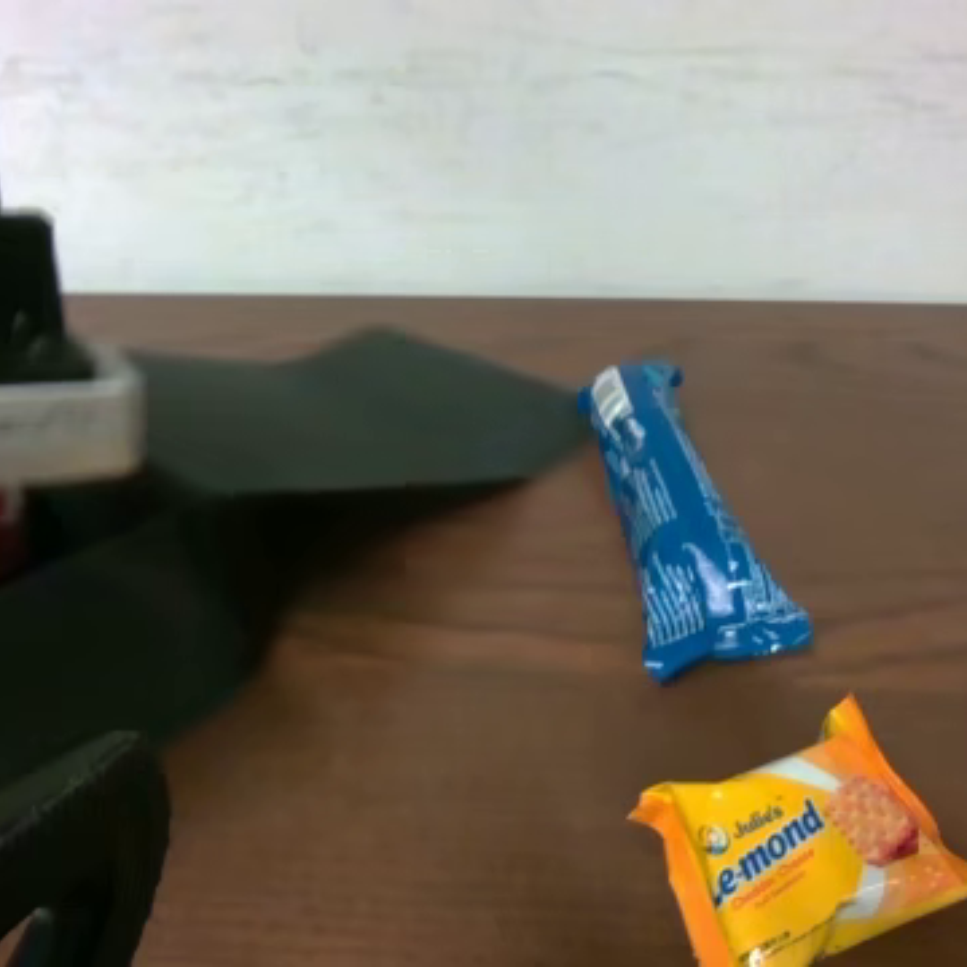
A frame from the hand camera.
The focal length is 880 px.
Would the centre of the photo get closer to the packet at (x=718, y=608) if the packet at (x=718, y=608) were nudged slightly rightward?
no
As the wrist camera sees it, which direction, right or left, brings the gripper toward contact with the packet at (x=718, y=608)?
right
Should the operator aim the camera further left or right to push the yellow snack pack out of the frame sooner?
left
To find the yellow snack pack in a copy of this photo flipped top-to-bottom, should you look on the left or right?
right
